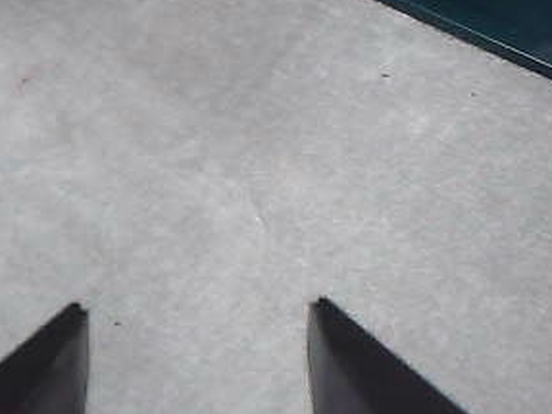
Prompt: What depth would a depth sensor at the camera report for point (331,195), in mm? Return JSON.
Response: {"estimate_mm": 336}

Prompt: Depth to point (289,101), please. Report lengths in mm. Return JSON.
Response: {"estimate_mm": 352}

Prompt: What's the z-distance of point (31,314) from the camera, in mm? Return JSON.
Response: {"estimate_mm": 344}

Prompt: Guess how far point (241,357) is from the lens. Report lengths in mm. Return JSON.
Response: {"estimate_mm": 324}

Prompt: Checking: how far is point (241,357) from point (393,285), in mm? Return JSON.
Response: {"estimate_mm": 61}

Prompt: Work out how far point (64,174) is from the camera's viewpoint. Report lengths in mm. Return JSON.
Response: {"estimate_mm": 361}

Prompt: Please tell me the depth of point (287,131) as seen from the camera. Report lengths in mm. Return JSON.
Response: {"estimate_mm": 348}

